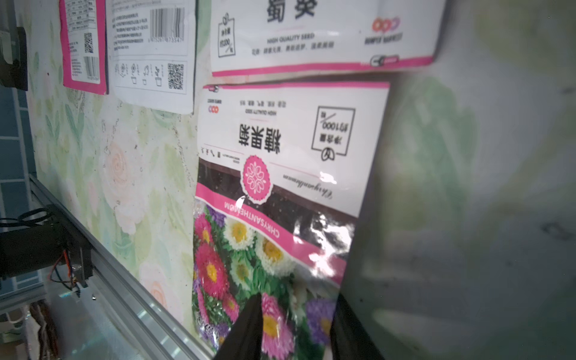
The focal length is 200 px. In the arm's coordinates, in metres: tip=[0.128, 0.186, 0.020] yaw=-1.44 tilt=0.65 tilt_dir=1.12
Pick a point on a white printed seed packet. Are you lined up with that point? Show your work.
White printed seed packet: pixel (271, 36)
Spot straight below the gripper: (294, 299)
Error right in the image ≈ -0.016 m
Error up in the image ≈ 0.115 m
Image right, in the arm's axes = (cos(yaw), sin(yaw)) = (cos(-1.44), sin(-1.44)) = (0.130, -0.991)
Image up, in the arm's axes = (-sin(yaw), cos(yaw)) = (0.991, 0.130)
Move = error right × image right + error up × image up = -0.016 × (0.130, -0.991) + 0.115 × (0.991, 0.130) = (0.112, 0.031) m
Target = tip + move = (0.128, 0.186) + (0.112, 0.031) = (0.240, 0.217) m
Distance to move = √(0.112² + 0.031²) = 0.116 m
Lined up (within 0.02 m)? 0.116 ≥ 0.02, so no
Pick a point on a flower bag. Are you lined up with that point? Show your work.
Flower bag: pixel (289, 139)
Spot straight below the gripper: (294, 299)
Error right in the image ≈ -0.006 m
Error up in the image ≈ 0.071 m
Image right, in the arm's axes = (cos(yaw), sin(yaw)) = (cos(-1.44), sin(-1.44)) = (0.130, -0.991)
Image up, in the arm's axes = (-sin(yaw), cos(yaw)) = (0.991, 0.130)
Move = error right × image right + error up × image up = -0.006 × (0.130, -0.991) + 0.071 × (0.991, 0.130) = (0.070, 0.015) m
Target = tip + move = (0.128, 0.186) + (0.070, 0.015) = (0.198, 0.201) m
Distance to move = √(0.070² + 0.015²) = 0.072 m
Lined up (within 0.02 m)? 0.072 ≥ 0.02, so no
